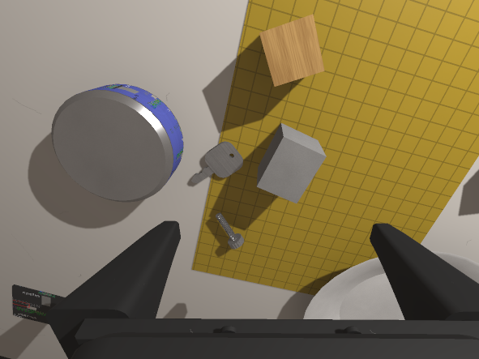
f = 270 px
lateral offset of the bolt at (234, 237) from the gripper fingers? (Unit: mm)
Answer:
Around 30 mm to the left.
lateral offset of the cube at (292, 50) from the gripper fingers? (Unit: mm)
Answer:
Around 12 mm to the right.
lateral offset of the can at (117, 142) from the gripper fingers? (Unit: mm)
Answer:
Around 104 mm to the left.
lateral offset of the block at (289, 164) from the gripper fingers? (Unit: mm)
Answer:
Around 13 mm to the right.
lateral offset of the key at (220, 162) from the gripper fingers? (Unit: mm)
Answer:
Around 39 mm to the left.
